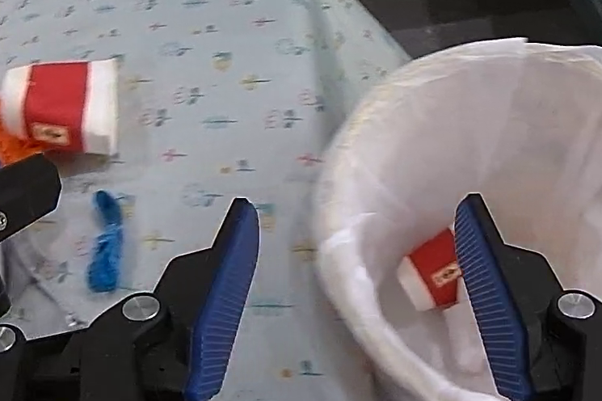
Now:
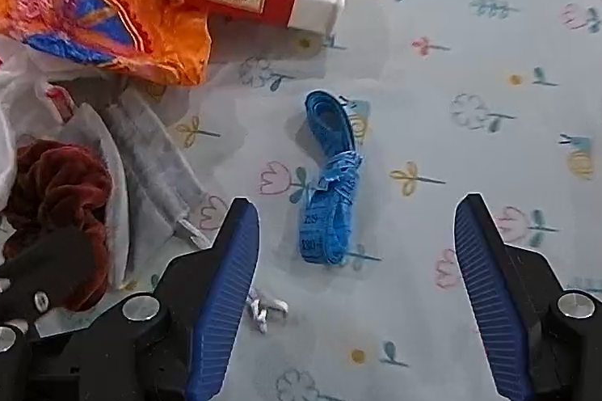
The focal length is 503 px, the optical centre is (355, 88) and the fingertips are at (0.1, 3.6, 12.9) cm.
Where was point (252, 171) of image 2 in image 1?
[71, 243]
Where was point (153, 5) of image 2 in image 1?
[15, 144]
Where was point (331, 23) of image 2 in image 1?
[107, 147]
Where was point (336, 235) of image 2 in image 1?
[106, 276]
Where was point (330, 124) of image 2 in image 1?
[112, 211]
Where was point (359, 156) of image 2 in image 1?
[121, 229]
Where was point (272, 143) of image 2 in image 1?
[82, 225]
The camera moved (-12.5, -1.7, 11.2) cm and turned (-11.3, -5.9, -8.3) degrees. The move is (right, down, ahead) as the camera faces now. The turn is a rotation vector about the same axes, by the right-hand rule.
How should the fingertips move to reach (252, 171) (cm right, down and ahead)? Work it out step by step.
Match in image 1: (71, 243)
Lens distortion: too large to triangulate
Depth by eye ≈ 20.5 cm
Right of the camera ≈ -4.3 cm
Down from the camera ≈ 3.5 cm
From the fingertips = (right, down, depth) - fingertips = (-4.3, 3.5, 20.5) - (0.1, 3.6, 12.9) = (-4.4, -0.1, 7.6) cm
Between the fingers? no
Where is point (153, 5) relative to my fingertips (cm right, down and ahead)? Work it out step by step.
Match in image 1: (15, 144)
Lens distortion: too large to triangulate
Depth by eye ≈ 22.5 cm
Right of the camera ≈ -9.7 cm
Down from the camera ≈ -4.0 cm
From the fingertips = (right, down, depth) - fingertips = (-9.7, -4.0, 22.5) - (0.1, 3.6, 12.9) = (-9.8, -7.6, 9.6) cm
Between the fingers? no
